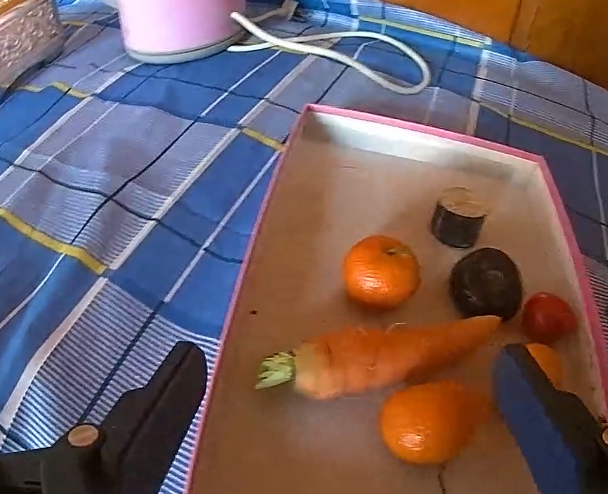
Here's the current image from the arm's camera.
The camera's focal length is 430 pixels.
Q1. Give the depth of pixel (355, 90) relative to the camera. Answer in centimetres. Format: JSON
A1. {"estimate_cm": 38.1}

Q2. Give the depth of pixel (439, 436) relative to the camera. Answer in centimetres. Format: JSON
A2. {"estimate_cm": 15.0}

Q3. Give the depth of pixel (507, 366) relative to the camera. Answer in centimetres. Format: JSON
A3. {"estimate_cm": 9.9}

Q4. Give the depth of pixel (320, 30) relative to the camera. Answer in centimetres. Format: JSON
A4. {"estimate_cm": 46.9}

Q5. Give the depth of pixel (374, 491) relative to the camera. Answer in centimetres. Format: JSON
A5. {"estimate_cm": 16.4}

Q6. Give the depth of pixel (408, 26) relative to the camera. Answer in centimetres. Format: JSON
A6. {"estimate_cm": 47.5}

